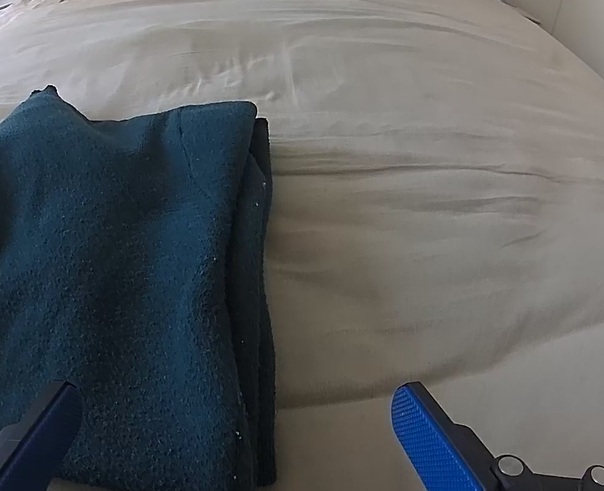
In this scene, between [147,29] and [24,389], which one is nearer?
[24,389]

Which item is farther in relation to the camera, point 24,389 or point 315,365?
point 315,365

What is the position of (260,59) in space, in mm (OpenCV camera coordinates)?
(-45, -237, 439)

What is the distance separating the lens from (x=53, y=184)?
20.3cm

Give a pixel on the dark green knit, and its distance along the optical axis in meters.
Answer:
(99, 274), 0.175 meters

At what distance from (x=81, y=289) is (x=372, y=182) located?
0.743ft

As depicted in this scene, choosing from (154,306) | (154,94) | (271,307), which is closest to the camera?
(154,306)

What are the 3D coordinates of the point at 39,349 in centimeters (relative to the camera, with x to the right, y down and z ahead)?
(-12.4, 4.9, 14.5)

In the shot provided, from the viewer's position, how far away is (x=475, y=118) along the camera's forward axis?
409mm

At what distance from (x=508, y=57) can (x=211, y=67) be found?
56.5cm

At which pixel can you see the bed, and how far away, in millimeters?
(462,201), 303 millimeters

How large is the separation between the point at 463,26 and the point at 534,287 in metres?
0.67

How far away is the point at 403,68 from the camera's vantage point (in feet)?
1.53

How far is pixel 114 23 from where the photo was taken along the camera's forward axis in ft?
1.74

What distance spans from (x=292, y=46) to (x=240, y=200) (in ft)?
1.16

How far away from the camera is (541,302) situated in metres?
0.25

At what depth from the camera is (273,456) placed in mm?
155

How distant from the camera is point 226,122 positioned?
0.850ft

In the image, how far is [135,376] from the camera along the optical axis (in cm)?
14.5
